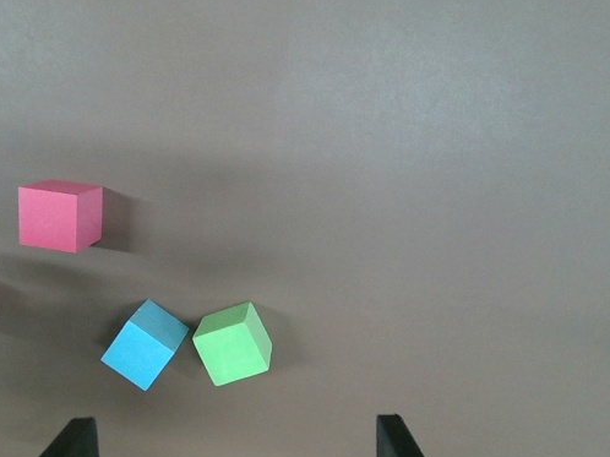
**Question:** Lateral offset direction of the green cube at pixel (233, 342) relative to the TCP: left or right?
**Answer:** From what I can see, left.

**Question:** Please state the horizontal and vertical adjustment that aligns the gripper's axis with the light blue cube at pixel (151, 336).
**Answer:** You'd move 4.2 in left and 2.6 in down.

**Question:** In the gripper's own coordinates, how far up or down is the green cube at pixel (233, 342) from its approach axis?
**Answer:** Go 2.8 in down.

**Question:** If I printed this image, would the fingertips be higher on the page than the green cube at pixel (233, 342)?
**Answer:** No.

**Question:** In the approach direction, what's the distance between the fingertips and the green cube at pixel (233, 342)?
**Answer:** About 12.2 in.

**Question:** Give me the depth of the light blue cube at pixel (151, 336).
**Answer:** It's about 19.1 in away.

